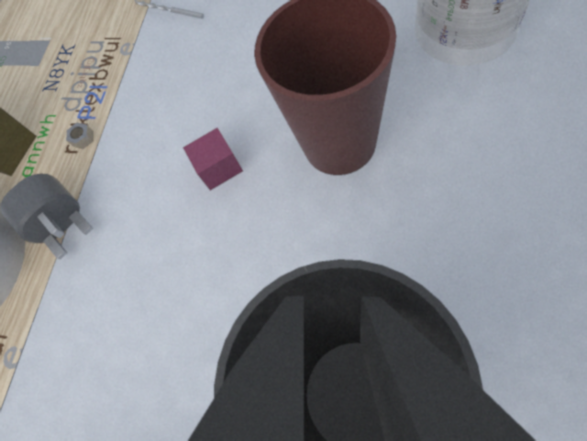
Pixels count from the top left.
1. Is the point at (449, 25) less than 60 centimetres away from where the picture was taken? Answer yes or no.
Yes
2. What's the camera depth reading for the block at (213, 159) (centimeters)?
It's 27.9 centimetres away.
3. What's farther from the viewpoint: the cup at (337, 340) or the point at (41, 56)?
The point at (41, 56), it's more distant.
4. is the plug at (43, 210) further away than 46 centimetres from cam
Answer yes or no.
No
